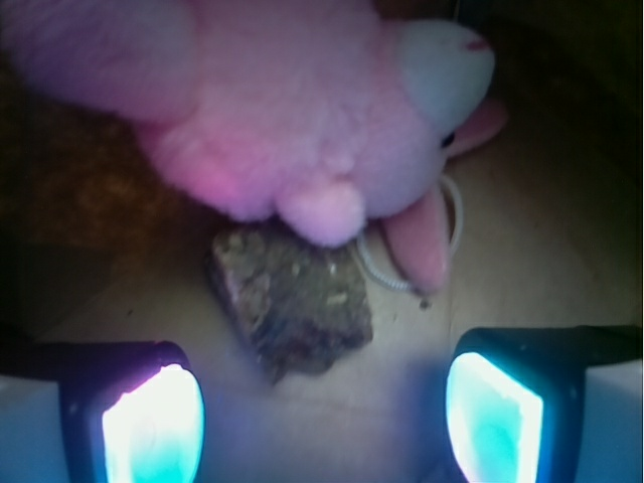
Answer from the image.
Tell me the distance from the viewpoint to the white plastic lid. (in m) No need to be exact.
Not in this picture
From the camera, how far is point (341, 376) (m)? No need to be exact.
0.09 m
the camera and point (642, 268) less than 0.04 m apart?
No
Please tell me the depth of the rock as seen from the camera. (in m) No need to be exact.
0.08 m
